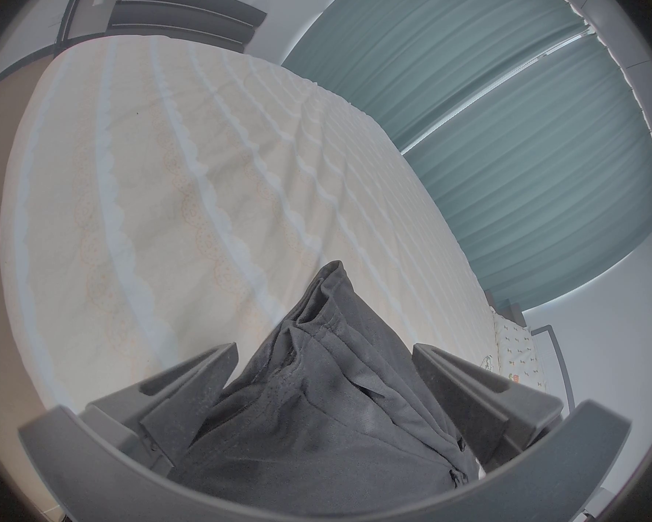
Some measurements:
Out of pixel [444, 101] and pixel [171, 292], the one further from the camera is pixel [444, 101].
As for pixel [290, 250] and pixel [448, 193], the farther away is pixel [448, 193].
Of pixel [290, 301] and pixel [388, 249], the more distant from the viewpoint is pixel [388, 249].
